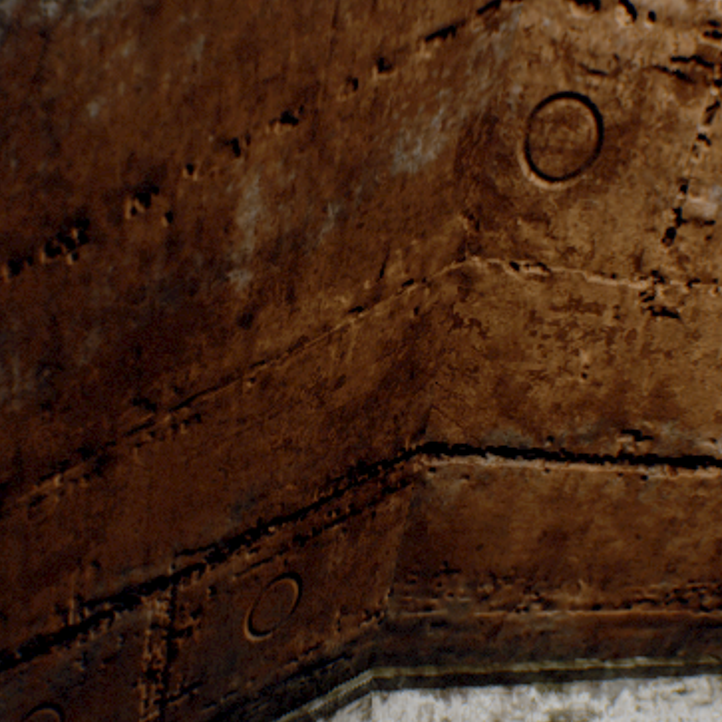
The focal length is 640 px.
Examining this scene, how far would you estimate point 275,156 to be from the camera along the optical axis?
2.59ft

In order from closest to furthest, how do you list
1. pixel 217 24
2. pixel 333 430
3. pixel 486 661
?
pixel 217 24 → pixel 333 430 → pixel 486 661

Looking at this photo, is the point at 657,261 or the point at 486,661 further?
the point at 486,661

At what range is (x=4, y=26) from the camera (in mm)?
674

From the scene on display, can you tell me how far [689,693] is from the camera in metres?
1.33

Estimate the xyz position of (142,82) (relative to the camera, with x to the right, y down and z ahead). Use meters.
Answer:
(-0.26, -0.33, 0.73)

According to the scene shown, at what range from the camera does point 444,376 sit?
97 centimetres

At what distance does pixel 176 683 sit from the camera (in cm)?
108

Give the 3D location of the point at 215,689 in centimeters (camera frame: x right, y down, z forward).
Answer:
(-25, 56, 110)

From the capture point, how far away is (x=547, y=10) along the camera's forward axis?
0.80 m

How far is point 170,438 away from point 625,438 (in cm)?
74

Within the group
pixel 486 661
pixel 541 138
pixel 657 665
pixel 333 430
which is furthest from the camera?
pixel 657 665

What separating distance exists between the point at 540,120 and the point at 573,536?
711 mm

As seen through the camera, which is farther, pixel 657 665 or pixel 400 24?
pixel 657 665

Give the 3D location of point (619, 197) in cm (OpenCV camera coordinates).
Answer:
(37, -23, 92)

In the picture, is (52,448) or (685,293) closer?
(52,448)

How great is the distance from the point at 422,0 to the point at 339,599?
0.91 m

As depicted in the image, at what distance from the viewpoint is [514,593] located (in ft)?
3.84

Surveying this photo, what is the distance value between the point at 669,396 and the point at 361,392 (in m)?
0.53

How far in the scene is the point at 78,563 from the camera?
95 cm

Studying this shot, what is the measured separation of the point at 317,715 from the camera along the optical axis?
1.15 meters

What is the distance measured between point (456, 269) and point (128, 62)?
19.5 inches

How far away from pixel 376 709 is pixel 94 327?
83 cm
